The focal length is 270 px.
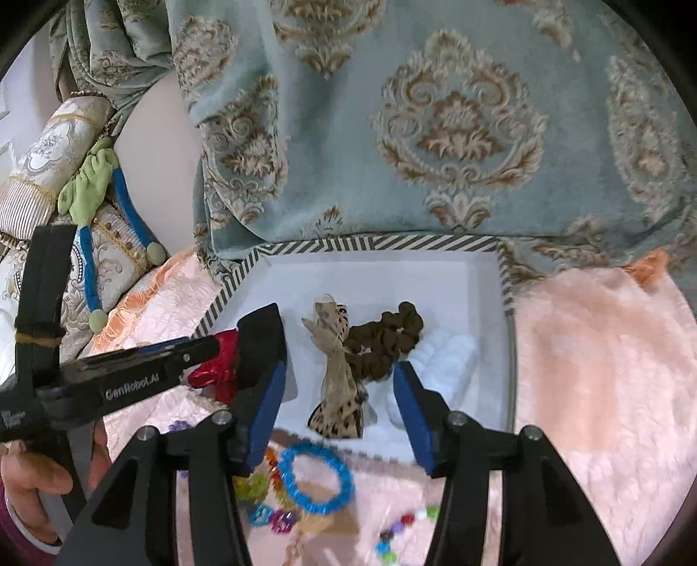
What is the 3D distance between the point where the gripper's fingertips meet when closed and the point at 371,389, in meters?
0.099

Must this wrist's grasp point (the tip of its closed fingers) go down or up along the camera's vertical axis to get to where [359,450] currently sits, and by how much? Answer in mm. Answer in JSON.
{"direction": "down", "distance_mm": 81}

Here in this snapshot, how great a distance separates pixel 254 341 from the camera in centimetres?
24.9

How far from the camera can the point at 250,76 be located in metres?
0.296

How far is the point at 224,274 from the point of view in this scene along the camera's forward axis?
421 millimetres

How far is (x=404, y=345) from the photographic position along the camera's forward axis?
0.698 feet

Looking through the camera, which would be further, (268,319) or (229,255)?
(229,255)

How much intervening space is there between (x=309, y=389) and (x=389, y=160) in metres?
0.267

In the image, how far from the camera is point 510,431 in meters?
0.128

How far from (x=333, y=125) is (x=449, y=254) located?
0.721ft

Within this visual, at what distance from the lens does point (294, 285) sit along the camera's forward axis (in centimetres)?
33.8

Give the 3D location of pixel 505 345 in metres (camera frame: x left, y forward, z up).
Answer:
(-0.139, 0.186, -0.039)

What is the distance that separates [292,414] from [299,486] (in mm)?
68

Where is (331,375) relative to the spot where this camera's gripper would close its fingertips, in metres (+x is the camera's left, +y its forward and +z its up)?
(0.006, 0.077, -0.026)

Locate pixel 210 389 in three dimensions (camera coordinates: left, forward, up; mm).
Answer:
(125, 232, -91)

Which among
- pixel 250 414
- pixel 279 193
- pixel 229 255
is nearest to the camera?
pixel 250 414

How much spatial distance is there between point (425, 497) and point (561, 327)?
197 millimetres

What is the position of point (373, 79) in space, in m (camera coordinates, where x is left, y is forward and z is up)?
(-0.045, 0.249, 0.272)

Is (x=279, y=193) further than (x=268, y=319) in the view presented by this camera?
Yes

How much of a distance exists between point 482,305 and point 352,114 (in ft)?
0.895

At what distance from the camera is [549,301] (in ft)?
0.698

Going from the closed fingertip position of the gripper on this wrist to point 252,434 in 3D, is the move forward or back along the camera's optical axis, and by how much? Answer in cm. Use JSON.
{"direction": "back", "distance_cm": 5.5}

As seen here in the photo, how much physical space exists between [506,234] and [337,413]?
26.1cm

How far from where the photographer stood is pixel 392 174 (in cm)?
28.8

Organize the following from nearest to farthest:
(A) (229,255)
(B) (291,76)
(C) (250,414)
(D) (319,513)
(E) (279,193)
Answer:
(C) (250,414)
(D) (319,513)
(B) (291,76)
(E) (279,193)
(A) (229,255)

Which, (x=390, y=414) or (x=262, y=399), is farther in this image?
(x=390, y=414)

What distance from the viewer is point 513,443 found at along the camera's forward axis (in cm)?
6.3
